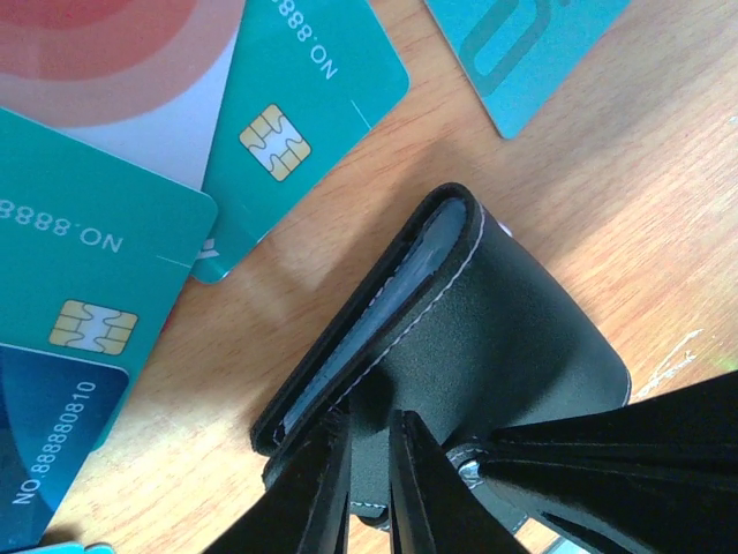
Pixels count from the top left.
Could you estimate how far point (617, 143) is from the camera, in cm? The distance between the lens and point (617, 143) is 12.4 centimetres.
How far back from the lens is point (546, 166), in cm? Seen from the camera, point (546, 166) lies at a depth of 11.4 centimetres.
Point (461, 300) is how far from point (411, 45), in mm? The distance of point (411, 45) from point (461, 300) is about 50 millimetres.
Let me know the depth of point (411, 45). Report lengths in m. Along the camera's viewing axis, point (411, 45) is 0.082 metres out.
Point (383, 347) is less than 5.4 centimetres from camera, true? No
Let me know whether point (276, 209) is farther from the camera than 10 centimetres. No
